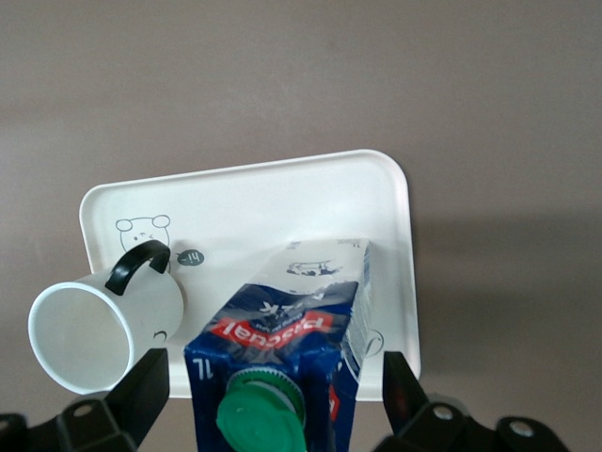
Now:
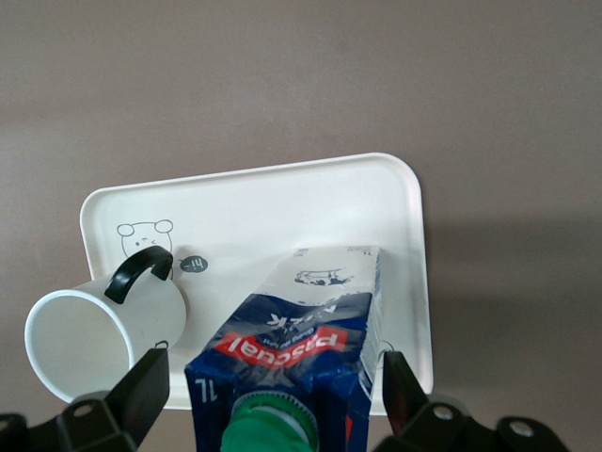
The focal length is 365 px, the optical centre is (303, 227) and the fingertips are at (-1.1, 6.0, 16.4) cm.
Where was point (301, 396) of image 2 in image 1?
[289, 372]
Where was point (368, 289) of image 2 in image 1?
[355, 278]
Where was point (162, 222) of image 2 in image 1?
[159, 217]
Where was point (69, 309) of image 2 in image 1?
[70, 301]
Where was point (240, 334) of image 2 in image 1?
[234, 320]
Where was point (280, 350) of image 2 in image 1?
[271, 334]
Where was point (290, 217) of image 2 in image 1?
[283, 212]
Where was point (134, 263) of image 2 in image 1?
[133, 256]
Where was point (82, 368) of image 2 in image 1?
[84, 358]
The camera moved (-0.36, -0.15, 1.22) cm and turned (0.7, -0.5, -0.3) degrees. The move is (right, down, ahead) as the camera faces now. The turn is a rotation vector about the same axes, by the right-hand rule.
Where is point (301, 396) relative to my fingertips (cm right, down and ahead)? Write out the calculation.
Match in image 1: (289, 372)
Lens distortion: small, but the point shifts too little to triangulate reliably
Depth by eye ~ 12.2 cm
Right of the camera = (x - centre x) * depth / focal length = (301 - 303) * 12.2 / 365 = -0.1 cm
Down from the camera = (y - centre y) * depth / focal length = (396 - 227) * 12.2 / 365 = 5.6 cm
From the fingertips = (right, down, depth) - fingertips = (-0.1, 5.6, 12.2) - (-1.1, 6.0, 16.4) = (1.0, -0.4, -4.2) cm
Would closing now pinch that exact spot? maybe
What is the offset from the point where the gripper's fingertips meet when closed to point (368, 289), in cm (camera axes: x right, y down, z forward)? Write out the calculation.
Match in image 1: (355, 278)
Lens distortion: small
Corrected for the turn = (355, 278) rotated by (-0.7, 0.5, 0.3) degrees = (358, 283)
Shift in x = 358 - 368 = -10 px
Pixels from centre = 358 - 303 = 55 px
Depth = (focal length * move right - pixels from centre * move ahead) / shift = (365 * (-0.36) - 55 * 1.22) / (-10) = (-131.4 - 67.1) / (-10) = -198.5 / (-10) = 19.9 cm
Right of the camera = (x - centre x) * depth / focal length = (368 - 303) * 19.9 / 365 = 3.5 cm
Down from the camera = (y - centre y) * depth / focal length = (289 - 227) * 19.9 / 365 = 3.4 cm
From the fingertips = (right, down, depth) - fingertips = (3.5, 3.4, 19.9) - (-1.1, 6.0, 16.4) = (4.6, -2.6, 3.5) cm
Would closing now pinch that exact spot? no
